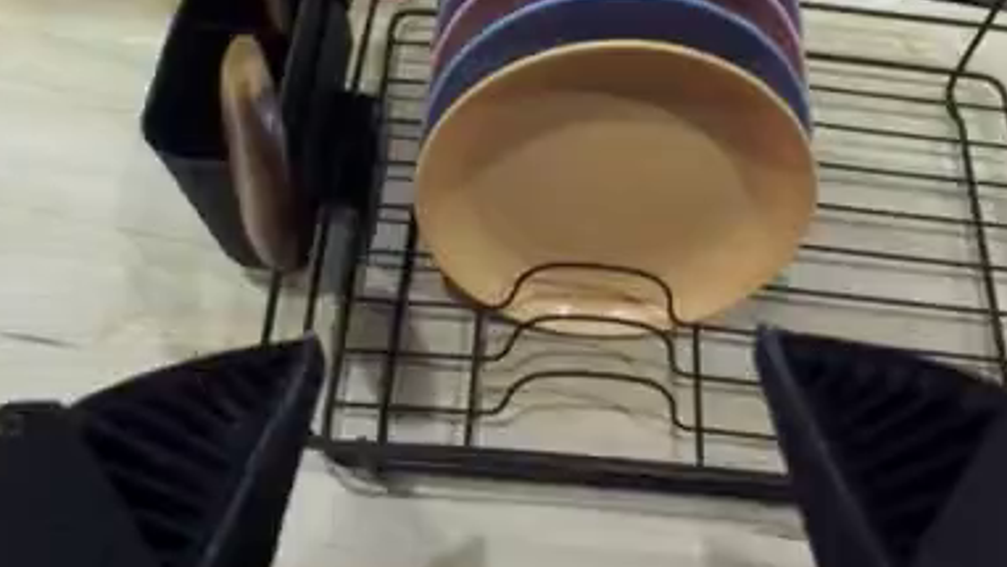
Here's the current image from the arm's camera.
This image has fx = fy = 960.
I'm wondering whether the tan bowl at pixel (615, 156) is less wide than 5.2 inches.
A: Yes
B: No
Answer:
B
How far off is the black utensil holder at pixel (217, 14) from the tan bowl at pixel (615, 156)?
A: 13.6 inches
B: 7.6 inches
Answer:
B
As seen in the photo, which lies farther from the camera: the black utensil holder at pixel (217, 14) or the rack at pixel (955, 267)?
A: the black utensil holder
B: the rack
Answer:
B
